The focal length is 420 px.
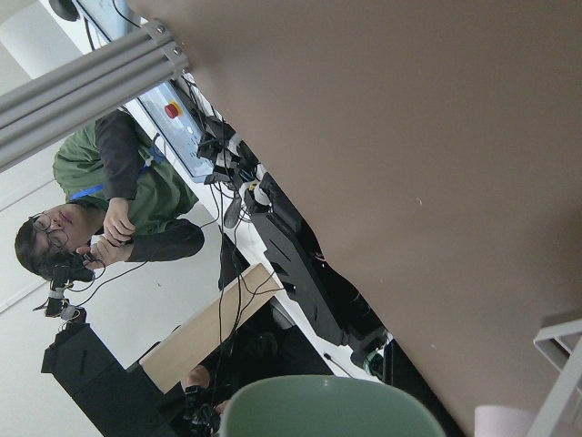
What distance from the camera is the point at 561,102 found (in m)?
0.248

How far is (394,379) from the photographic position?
604mm

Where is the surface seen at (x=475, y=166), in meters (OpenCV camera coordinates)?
(0.140, -0.042, 0.322)

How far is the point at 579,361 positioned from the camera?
0.297 m

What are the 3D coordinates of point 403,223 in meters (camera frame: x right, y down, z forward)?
(0.113, 0.002, 0.428)

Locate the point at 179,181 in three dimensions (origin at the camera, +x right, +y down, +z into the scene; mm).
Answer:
(-355, -125, 1343)

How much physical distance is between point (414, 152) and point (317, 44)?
12.4 centimetres

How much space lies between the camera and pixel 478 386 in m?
0.516

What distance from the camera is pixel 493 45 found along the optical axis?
0.257 m

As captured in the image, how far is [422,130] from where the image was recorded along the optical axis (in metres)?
0.337

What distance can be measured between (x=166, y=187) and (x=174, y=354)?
20.46 inches

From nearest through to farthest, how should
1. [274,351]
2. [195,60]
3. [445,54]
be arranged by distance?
[445,54] → [195,60] → [274,351]

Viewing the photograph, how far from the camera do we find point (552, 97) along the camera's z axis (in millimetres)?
250

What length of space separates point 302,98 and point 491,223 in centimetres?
21.2

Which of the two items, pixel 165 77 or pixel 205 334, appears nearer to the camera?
pixel 165 77

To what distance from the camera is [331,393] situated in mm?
194

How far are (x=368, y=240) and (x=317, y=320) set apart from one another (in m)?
0.250

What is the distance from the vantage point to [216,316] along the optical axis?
112.2cm

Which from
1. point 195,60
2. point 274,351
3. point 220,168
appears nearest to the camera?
point 195,60

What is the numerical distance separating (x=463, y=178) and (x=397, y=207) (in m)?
0.090

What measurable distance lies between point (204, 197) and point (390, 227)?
0.846m

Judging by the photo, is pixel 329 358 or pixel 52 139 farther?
pixel 329 358

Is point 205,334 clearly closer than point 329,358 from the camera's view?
Yes
